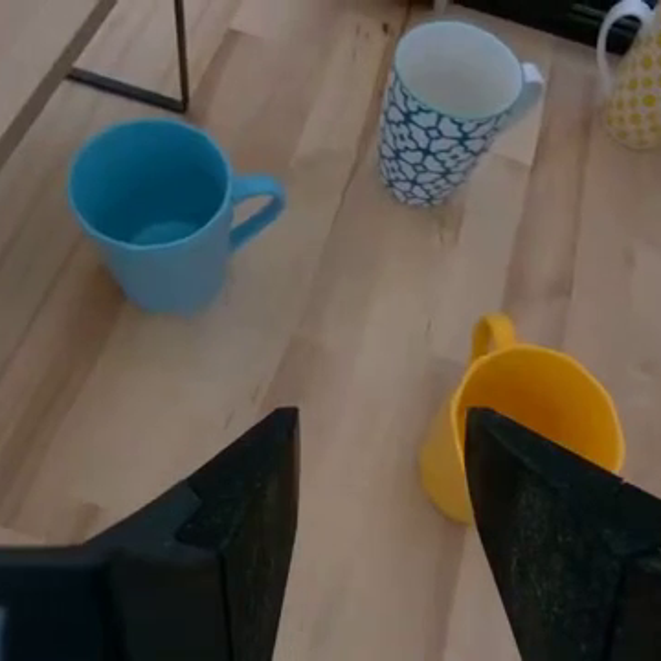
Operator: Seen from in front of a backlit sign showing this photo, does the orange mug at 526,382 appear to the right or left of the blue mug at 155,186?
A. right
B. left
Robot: A
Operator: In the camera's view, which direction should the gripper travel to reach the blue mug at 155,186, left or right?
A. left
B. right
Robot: A
